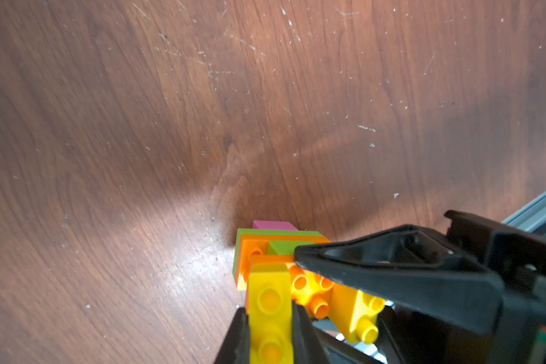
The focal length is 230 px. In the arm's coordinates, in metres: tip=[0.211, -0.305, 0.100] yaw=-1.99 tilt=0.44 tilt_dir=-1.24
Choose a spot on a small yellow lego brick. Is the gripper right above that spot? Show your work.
Small yellow lego brick: pixel (268, 281)
Going straight down, the gripper lands at: (246, 260)
Gap right in the picture ~ -0.005 m (measured in the arm's xy plane; from this camera angle, the point appears right of the landing spot)
Gap up in the picture ~ 0.022 m (measured in the arm's xy plane; from this camera angle, the point appears below the landing spot)
Picture right, in the arm's axes = (cos(yaw), sin(yaw)) = (cos(-1.99), sin(-1.99)) = (-0.407, -0.913)
Picture up, in the arm's axes = (-sin(yaw), cos(yaw)) = (0.913, -0.407)
Move = gap right * picture right + gap up * picture up = -0.005 * (-0.407, -0.913) + 0.022 * (0.913, -0.407) = (0.022, -0.004) m
Target = tip + move = (0.211, -0.305) + (0.022, -0.004) = (0.233, -0.309) m
Distance to move = sqrt(0.022**2 + (-0.004)**2) = 0.022 m
Lined up (within 0.02 m)? 0.022 >= 0.02, so no
